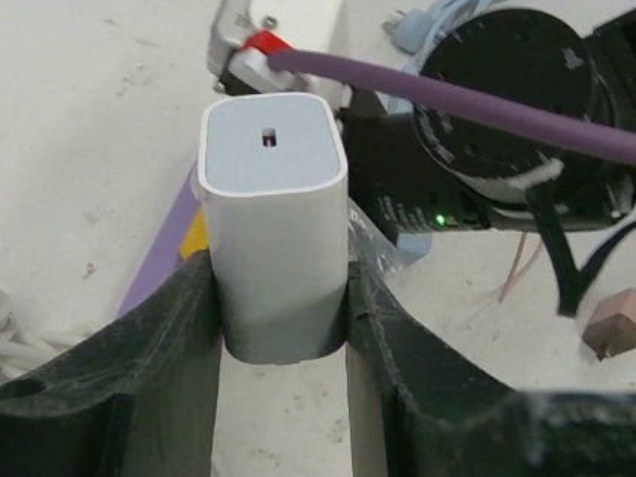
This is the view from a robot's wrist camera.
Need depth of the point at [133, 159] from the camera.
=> approx. 46.0 cm
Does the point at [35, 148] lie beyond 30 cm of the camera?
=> yes
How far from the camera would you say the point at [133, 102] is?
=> approx. 47.7 cm
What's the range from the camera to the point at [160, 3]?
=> approx. 52.1 cm
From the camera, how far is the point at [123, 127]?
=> approx. 46.7 cm
